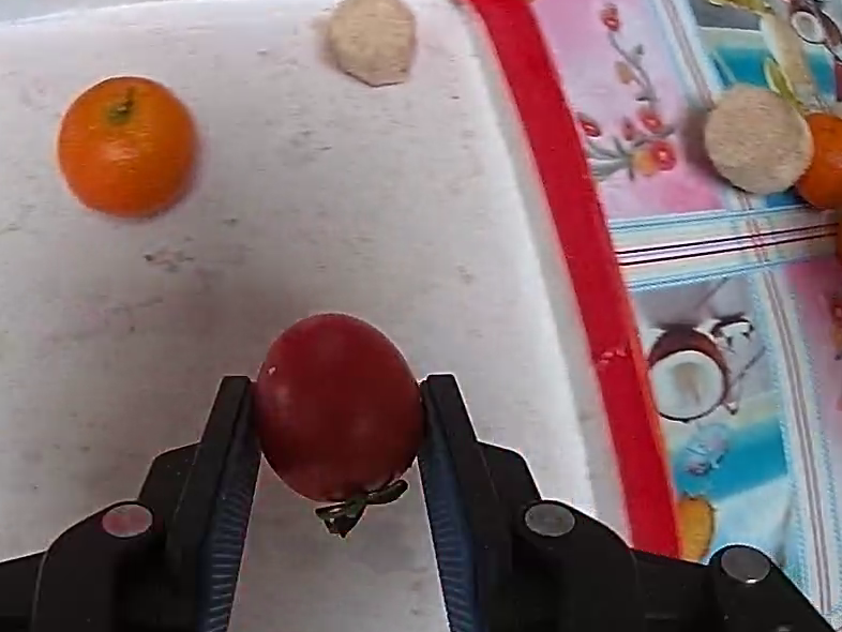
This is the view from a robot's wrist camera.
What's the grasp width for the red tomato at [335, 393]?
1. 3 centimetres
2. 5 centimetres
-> 1.
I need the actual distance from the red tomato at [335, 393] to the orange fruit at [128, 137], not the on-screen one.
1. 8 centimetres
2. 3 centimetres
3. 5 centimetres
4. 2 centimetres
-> 1.
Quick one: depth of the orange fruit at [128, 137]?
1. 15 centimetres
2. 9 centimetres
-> 1.
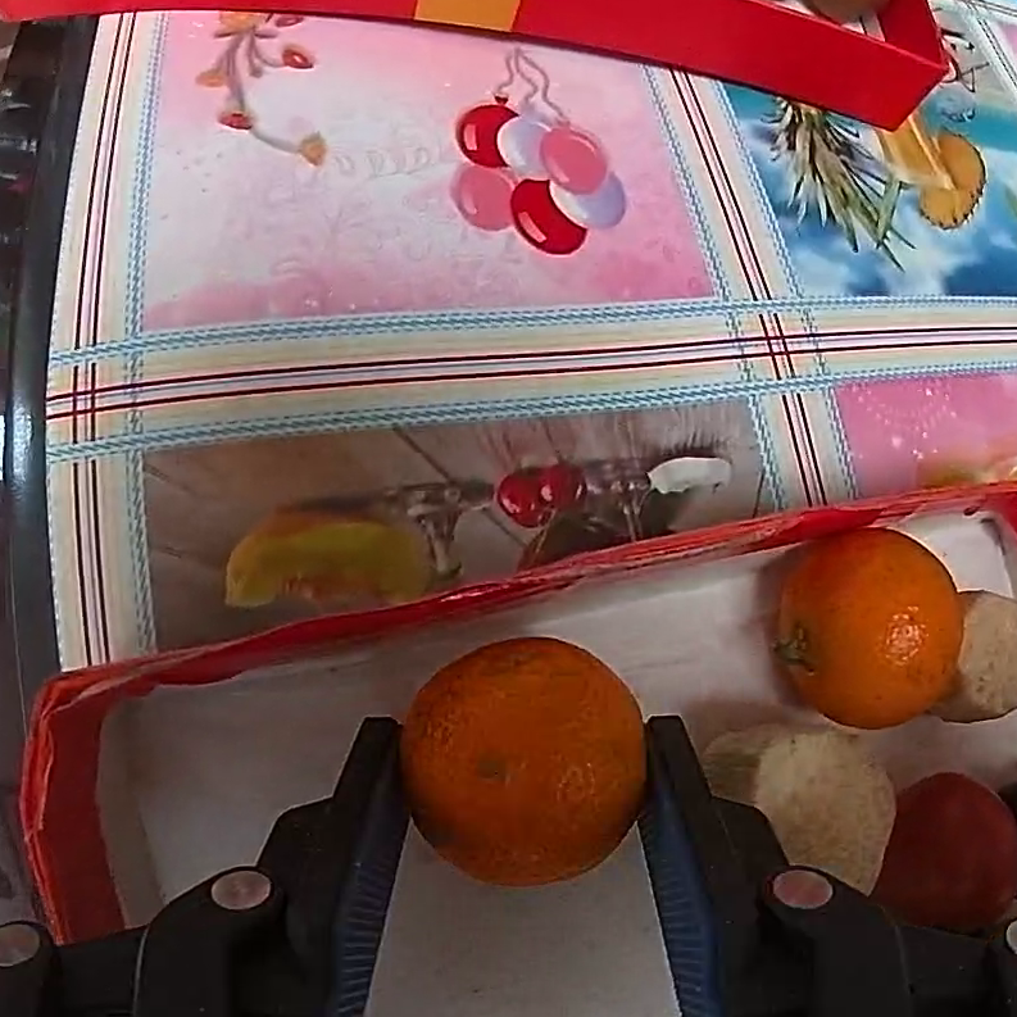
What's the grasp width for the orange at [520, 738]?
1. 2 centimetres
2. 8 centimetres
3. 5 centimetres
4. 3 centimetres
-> 4.
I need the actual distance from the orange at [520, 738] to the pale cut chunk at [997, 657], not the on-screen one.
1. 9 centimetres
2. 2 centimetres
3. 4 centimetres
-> 1.
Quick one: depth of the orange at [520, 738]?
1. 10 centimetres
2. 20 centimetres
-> 1.
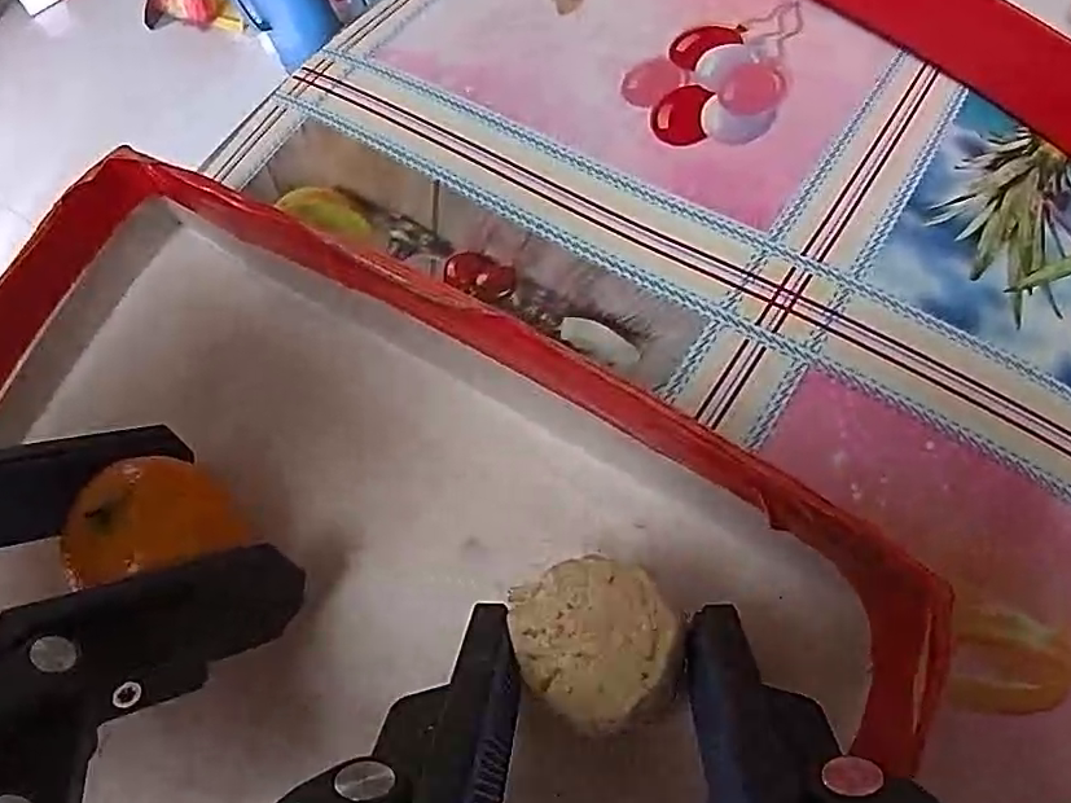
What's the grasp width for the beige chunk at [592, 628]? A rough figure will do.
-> 2 centimetres
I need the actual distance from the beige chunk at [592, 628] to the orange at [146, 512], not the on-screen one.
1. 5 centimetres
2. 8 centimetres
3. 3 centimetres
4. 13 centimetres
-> 2.
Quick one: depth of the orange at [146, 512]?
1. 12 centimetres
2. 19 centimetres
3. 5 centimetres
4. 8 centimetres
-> 1.
